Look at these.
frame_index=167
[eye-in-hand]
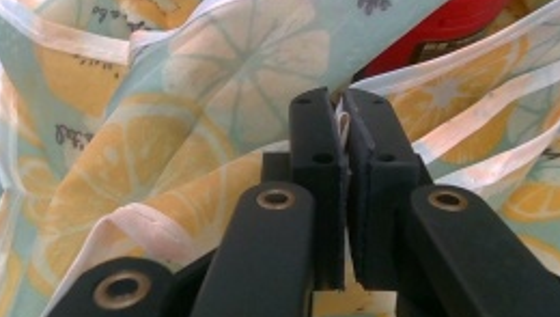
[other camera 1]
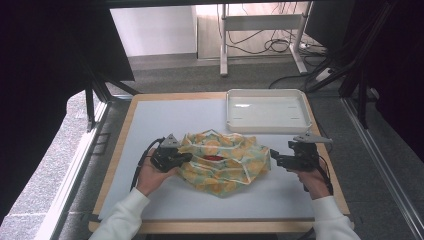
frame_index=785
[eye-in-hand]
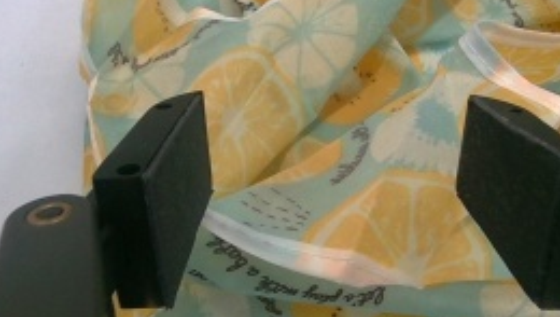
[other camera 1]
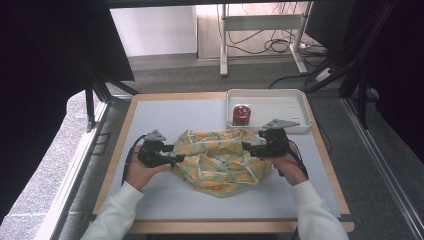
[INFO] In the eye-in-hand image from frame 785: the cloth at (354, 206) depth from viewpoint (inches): 5
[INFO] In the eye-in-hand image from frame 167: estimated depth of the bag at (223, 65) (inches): 4
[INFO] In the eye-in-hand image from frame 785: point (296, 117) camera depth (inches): 6
